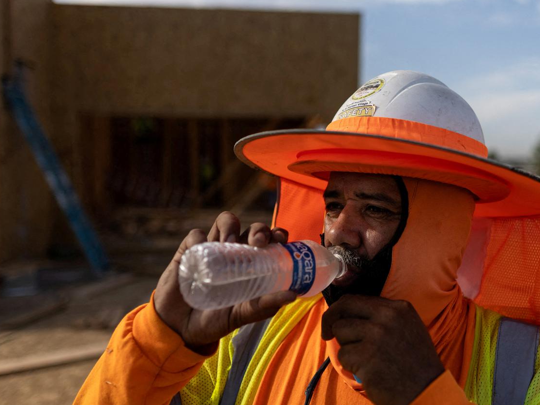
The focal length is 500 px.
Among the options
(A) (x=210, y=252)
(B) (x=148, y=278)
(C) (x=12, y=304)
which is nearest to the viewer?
(A) (x=210, y=252)

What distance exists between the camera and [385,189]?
1.54 m

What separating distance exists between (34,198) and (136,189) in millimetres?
5229

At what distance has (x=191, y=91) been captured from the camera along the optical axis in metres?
11.7

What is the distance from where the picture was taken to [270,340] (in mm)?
1749

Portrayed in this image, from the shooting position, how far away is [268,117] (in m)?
12.2

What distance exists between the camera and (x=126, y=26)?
37.5ft

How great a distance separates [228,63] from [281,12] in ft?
5.67

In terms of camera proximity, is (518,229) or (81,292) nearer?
(518,229)

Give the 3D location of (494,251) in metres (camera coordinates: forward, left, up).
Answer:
(1.88, -0.88, -0.19)

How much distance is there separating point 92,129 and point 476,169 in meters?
13.1

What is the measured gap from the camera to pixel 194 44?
11.6m

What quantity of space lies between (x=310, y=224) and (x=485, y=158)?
931 mm

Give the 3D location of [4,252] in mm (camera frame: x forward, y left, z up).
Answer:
(9373, 4784, -901)

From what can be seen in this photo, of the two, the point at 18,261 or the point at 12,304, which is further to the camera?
the point at 18,261

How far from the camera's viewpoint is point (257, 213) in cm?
1339

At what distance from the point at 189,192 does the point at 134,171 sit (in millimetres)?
1888

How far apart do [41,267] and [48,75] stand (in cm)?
433

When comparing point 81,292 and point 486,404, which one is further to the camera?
point 81,292

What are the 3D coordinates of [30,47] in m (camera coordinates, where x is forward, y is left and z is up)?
(10.31, 4.78, 3.10)

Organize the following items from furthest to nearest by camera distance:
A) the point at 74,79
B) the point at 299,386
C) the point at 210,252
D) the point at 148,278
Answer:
the point at 74,79 → the point at 148,278 → the point at 299,386 → the point at 210,252

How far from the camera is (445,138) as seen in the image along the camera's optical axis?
1.51 meters

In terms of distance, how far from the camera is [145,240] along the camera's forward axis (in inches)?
476
